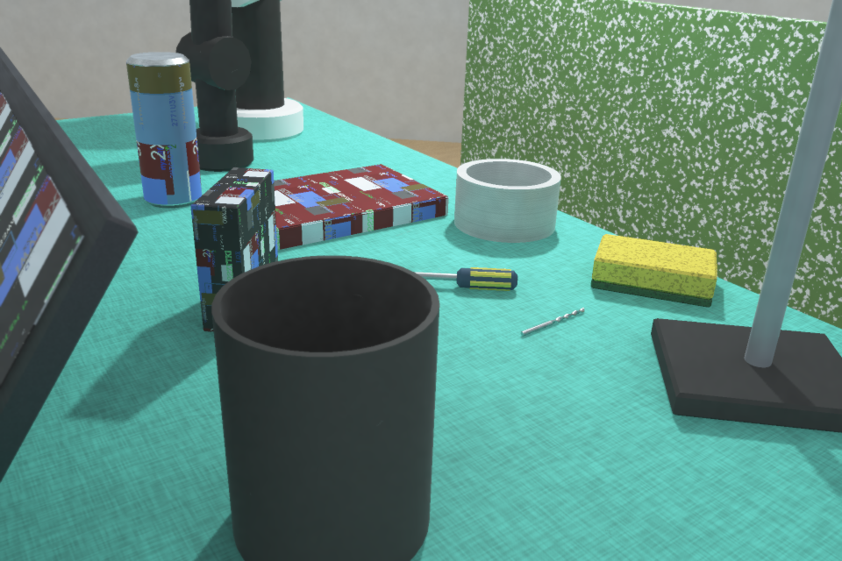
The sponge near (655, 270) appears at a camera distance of 546 mm.
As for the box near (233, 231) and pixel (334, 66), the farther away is pixel (334, 66).
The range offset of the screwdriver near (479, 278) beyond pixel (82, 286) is 372 mm.
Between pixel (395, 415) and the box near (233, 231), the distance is 223 mm.
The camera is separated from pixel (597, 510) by 349 mm.
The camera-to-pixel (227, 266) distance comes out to 468 mm.
